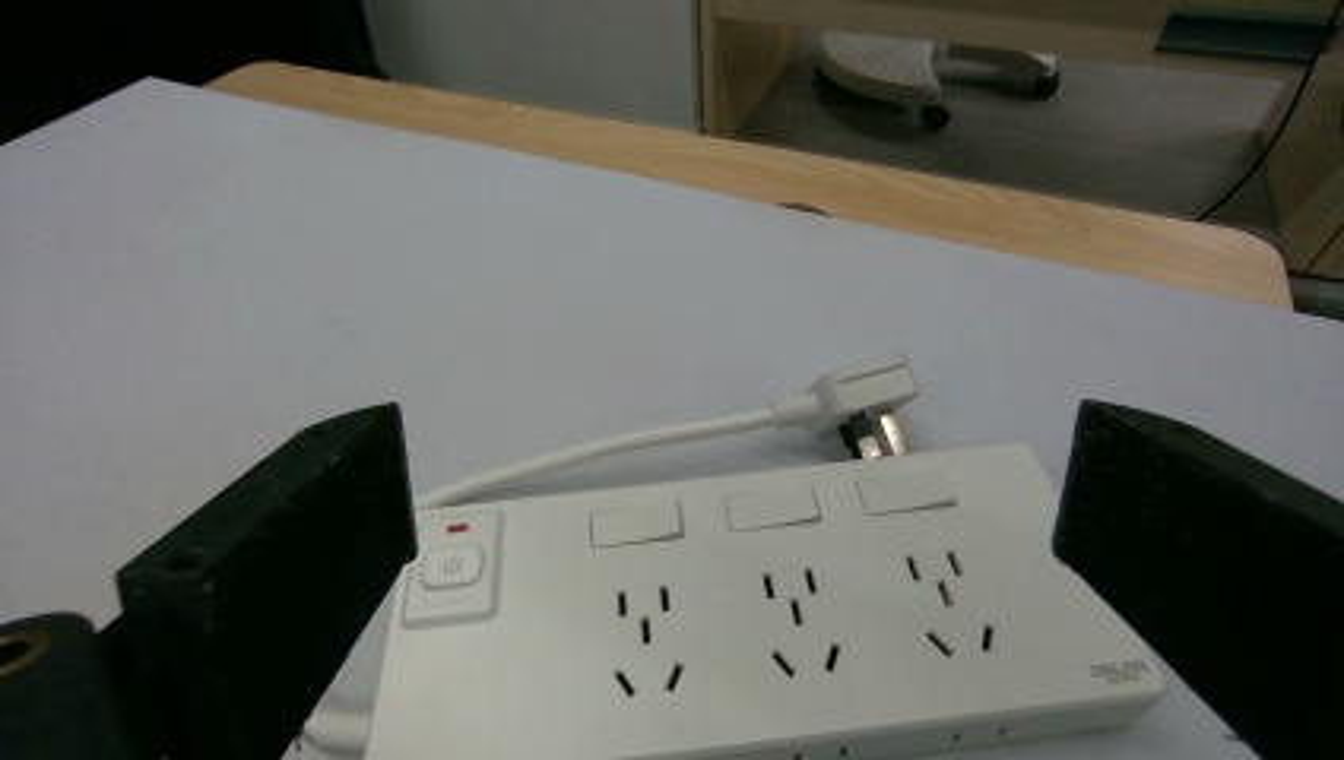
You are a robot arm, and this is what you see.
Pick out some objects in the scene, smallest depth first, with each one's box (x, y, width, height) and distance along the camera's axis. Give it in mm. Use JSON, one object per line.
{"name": "white power strip", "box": [368, 446, 795, 314], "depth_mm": 199}
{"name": "white power plug", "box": [415, 355, 504, 155], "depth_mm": 244}
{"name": "white office chair", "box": [818, 32, 241, 98], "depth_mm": 1648}

